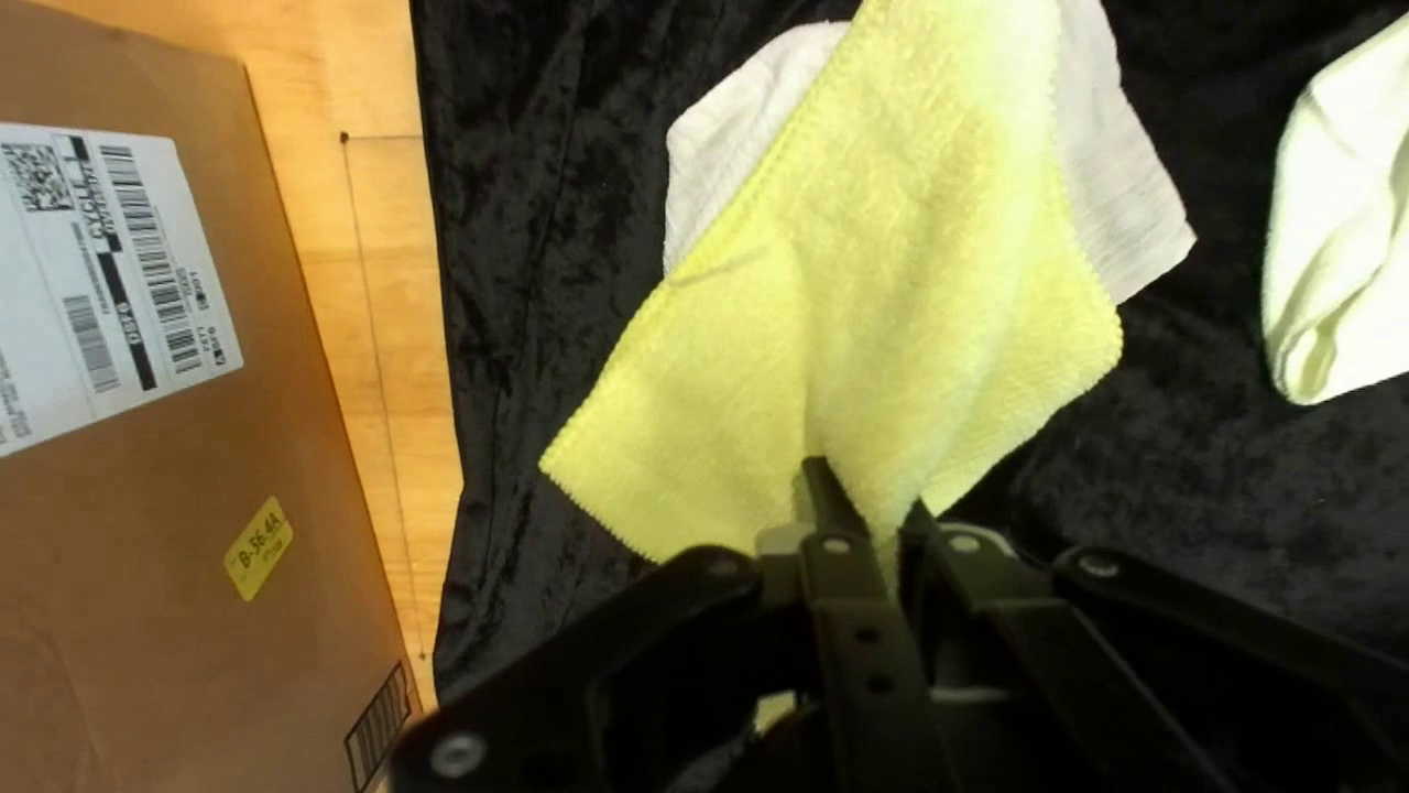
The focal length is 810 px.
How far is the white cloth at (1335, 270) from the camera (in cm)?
40.1
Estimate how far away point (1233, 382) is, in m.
0.44
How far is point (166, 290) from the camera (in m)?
0.33
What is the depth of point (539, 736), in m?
0.09
